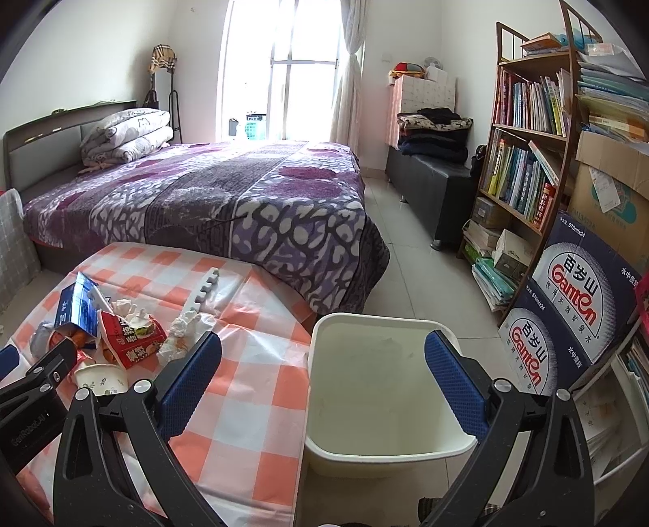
Checking point <402, 356> against point <358, 142>, the farther from the camera turns out to be point <358, 142>.
Checking point <443, 86> against point <392, 168>, the farther from the camera turns out to be point <392, 168>.
Checking point <280, 98> against point <286, 351>, the farther from the camera turns out to be point <280, 98>.
